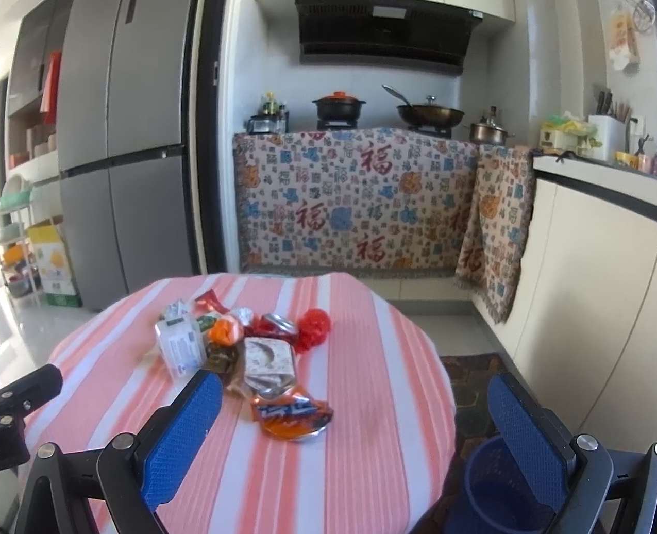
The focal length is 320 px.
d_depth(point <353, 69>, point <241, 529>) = 128.6 centimeters
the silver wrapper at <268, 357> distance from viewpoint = 41.1 centimeters
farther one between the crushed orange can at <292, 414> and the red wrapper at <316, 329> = The red wrapper
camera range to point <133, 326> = 51.7 centimeters
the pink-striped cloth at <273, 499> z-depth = 24.5 centimeters
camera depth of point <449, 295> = 136.3 centimeters
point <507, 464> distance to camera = 53.2 centimeters
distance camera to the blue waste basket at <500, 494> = 54.0 centimeters
